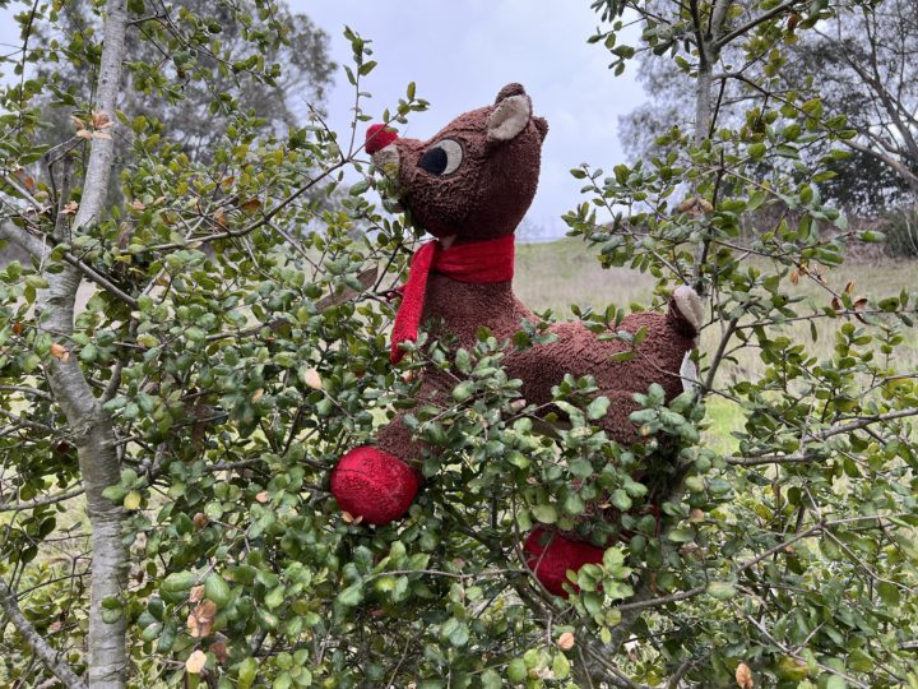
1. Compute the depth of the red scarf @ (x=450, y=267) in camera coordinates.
The depth is 682 millimeters.
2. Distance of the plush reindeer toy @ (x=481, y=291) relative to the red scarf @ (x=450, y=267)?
Somewhere around 30 millimeters.
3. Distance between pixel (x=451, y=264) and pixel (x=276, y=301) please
Best guess: 149 millimeters.
